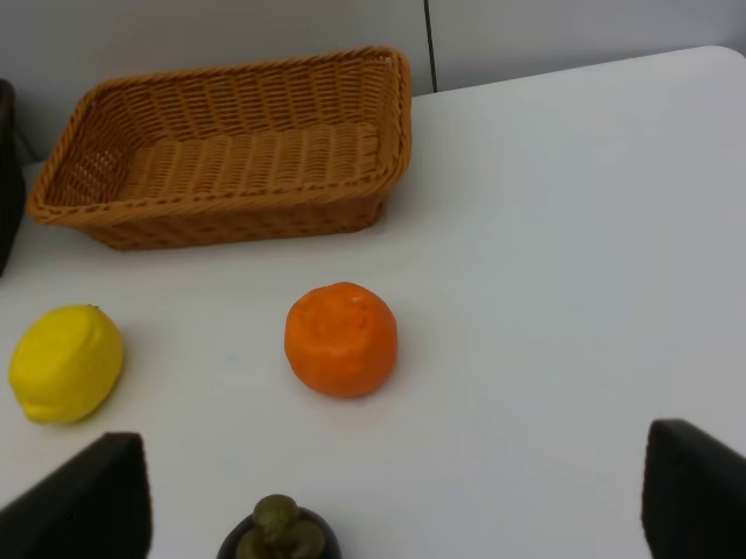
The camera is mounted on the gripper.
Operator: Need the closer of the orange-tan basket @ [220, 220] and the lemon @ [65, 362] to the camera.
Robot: lemon
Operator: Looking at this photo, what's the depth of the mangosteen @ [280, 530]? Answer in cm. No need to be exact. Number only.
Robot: 34
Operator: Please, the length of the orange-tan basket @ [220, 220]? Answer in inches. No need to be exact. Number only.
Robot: 11
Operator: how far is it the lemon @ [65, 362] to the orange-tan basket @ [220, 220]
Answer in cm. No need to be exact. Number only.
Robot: 15
